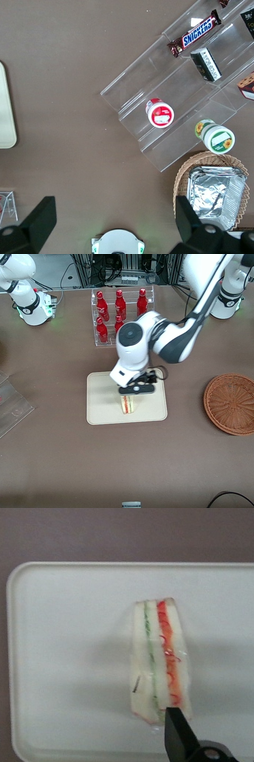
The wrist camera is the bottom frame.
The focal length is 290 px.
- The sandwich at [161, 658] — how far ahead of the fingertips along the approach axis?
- approx. 0.153 m
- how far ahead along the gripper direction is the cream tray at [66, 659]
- approx. 0.200 m
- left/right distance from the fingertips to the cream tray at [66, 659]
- left by 0.036 m
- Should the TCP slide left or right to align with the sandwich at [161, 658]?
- right
